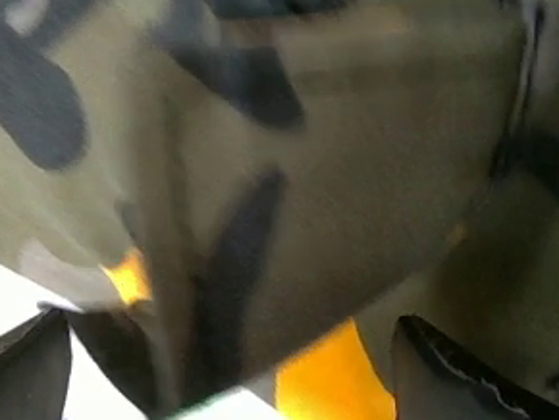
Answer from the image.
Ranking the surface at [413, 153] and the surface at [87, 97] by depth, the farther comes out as the surface at [87, 97].
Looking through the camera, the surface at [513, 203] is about 12.4 centimetres away.
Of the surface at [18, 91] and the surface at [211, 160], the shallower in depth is the surface at [211, 160].
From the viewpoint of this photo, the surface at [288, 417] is 19.5 centimetres away.
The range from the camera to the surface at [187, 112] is 9.4 centimetres.
